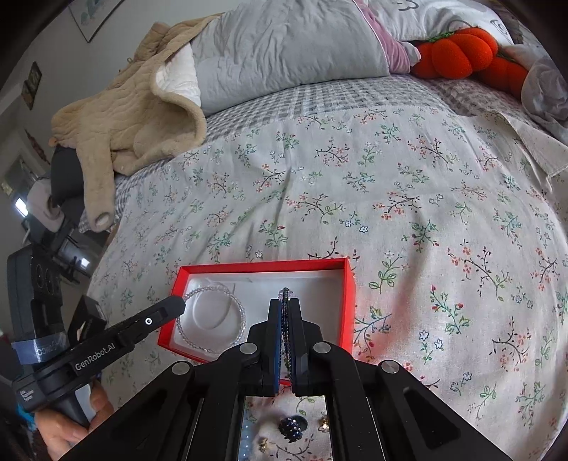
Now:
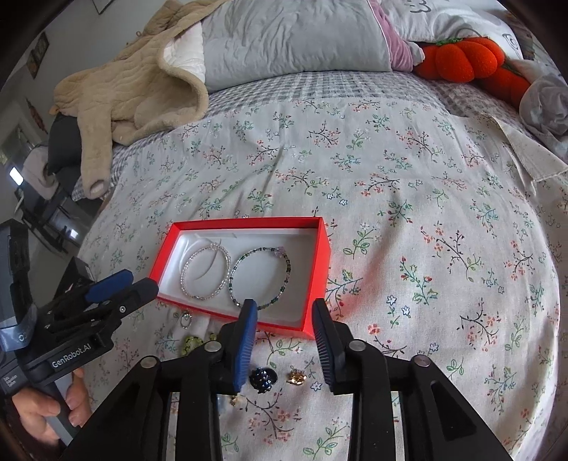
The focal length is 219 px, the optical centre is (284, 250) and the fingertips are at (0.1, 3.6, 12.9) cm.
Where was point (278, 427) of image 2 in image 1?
out of view
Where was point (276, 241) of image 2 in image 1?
[296, 285]
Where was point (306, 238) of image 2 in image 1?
[331, 281]
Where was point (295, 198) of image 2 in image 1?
[311, 228]
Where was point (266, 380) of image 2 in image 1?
[296, 428]
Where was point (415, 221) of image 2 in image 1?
[441, 243]
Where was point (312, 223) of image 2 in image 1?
[336, 265]
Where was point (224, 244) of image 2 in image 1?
[239, 289]
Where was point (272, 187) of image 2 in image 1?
[284, 217]
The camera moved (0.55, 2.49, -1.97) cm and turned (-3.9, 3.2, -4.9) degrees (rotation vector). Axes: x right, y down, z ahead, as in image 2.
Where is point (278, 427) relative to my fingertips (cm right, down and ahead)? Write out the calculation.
Match in image 1: out of view, so can't triangulate
Depth by eye ~ 14.4 cm
Right of the camera ~ -0.5 cm
Down from the camera ~ 15.4 cm
From the fingertips = (right, down, depth) - fingertips = (-0.5, 15.4, 14.4) - (0.1, 3.6, 12.9) = (-0.6, 11.8, 1.5) cm
Would the fingertips close on that exact spot? no
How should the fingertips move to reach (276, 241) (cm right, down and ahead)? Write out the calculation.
Match in image 1: (296, 285)
Lens distortion: small
Corrected for the turn = (296, 285) rotated by (3.9, -3.2, 4.9) degrees = (281, 270)
Parallax in y = 270 - 241 = 29 px
Pixels from centre = 270 - 250 = 20 px
Depth = (focal length * move down - pixels from centre * move ahead) / parallax = (219 * 2.49 - 20 * (-1.97)) / 29 = (545.31 - (-39.4)) / 29 = 584.71 / 29 = 20.2 cm
Right of the camera = (x - centre x) * depth / focal length = (276 - 284) * 20.2 / 219 = -0.7 cm
Down from the camera = (y - centre y) * depth / focal length = (241 - 250) * 20.2 / 219 = -0.8 cm
From the fingertips = (right, down, depth) - fingertips = (-0.7, -0.8, 20.2) - (0.1, 3.6, 12.9) = (-0.8, -4.4, 7.3) cm
Would the fingertips close on that exact spot? no
